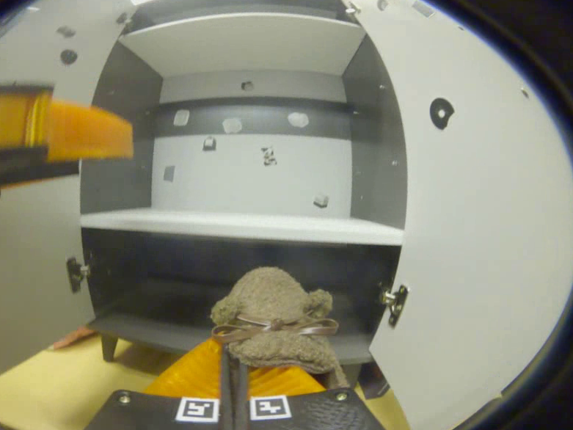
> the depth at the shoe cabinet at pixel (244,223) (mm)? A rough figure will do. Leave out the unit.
285
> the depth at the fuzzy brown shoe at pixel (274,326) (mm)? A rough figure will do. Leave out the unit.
118
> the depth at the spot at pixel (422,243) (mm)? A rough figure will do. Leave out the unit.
232
